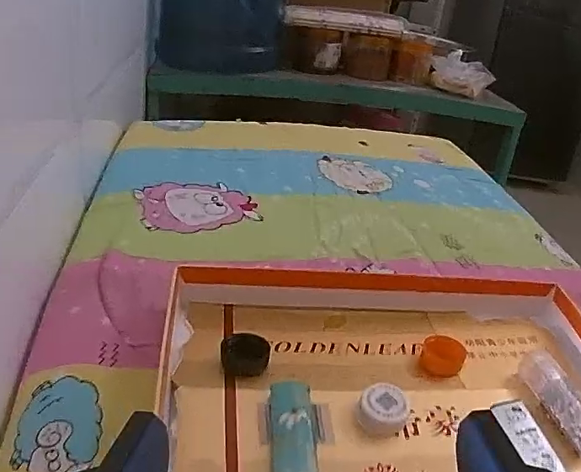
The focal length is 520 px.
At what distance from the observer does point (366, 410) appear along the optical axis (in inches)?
10.58

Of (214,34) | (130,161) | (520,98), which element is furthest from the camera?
(520,98)

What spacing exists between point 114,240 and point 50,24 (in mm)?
189

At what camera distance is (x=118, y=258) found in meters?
0.40

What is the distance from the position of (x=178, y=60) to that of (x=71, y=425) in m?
0.86

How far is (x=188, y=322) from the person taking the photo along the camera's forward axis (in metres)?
0.34

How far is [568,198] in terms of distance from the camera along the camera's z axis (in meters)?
2.12

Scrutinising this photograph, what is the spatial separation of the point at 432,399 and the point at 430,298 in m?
0.10

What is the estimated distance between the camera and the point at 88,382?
0.28 metres

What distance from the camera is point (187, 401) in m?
0.27

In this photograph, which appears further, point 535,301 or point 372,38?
point 372,38

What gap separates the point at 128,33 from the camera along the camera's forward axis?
691 mm

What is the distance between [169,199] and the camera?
505mm

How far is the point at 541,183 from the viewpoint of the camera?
2.23 m

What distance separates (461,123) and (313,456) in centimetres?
213.5

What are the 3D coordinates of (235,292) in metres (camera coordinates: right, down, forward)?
(-0.038, 0.039, 0.356)

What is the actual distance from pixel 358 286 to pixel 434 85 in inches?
34.02

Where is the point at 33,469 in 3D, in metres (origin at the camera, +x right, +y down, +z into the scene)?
(-0.135, 0.117, 0.223)

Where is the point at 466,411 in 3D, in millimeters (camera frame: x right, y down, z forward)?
(107, 106, 290)

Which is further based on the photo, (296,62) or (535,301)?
(296,62)

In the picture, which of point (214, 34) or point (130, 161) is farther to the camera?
point (214, 34)

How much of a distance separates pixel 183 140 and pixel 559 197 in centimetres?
198.0

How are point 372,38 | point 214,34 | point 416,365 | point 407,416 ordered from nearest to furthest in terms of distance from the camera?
point 407,416, point 416,365, point 214,34, point 372,38
